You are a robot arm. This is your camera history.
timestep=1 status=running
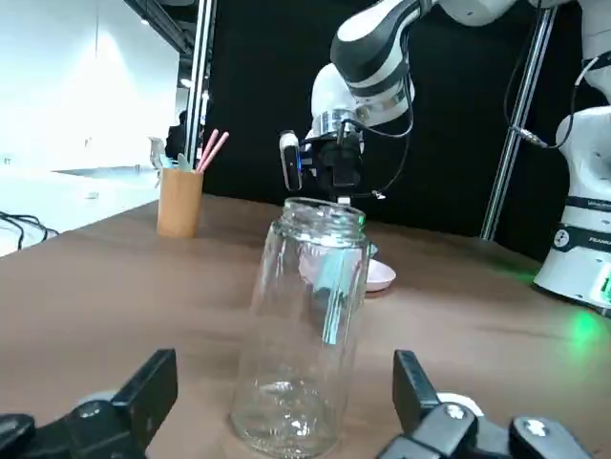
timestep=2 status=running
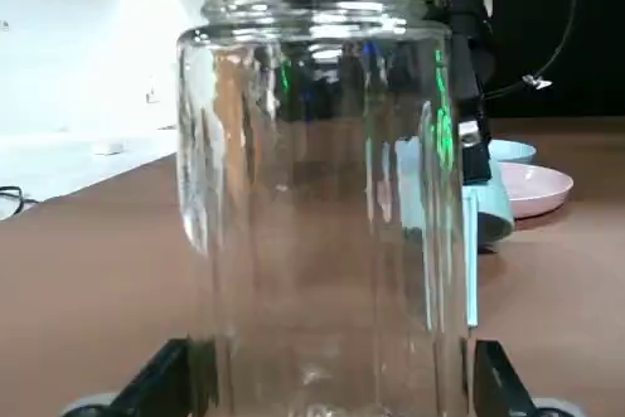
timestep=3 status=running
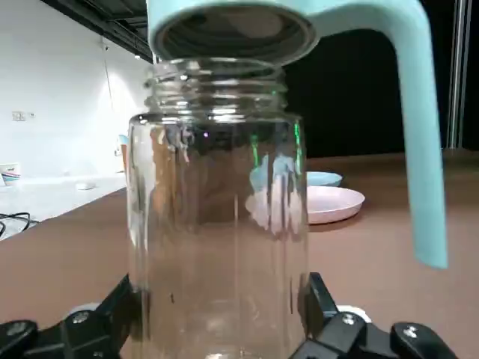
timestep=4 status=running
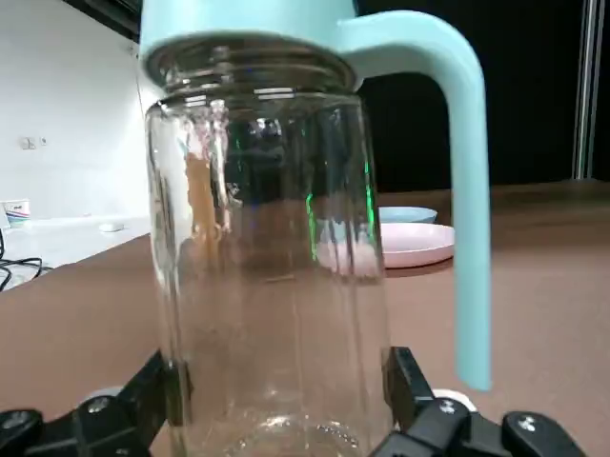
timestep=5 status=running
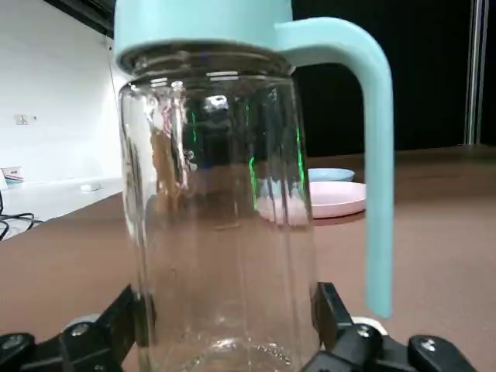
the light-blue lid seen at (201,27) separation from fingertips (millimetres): 120
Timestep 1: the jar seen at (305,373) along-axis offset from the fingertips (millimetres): 93
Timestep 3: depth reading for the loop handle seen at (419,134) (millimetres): 89
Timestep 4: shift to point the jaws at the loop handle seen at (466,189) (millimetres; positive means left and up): [-55, +69]
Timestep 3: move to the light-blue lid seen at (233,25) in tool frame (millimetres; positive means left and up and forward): [-7, +109, -49]
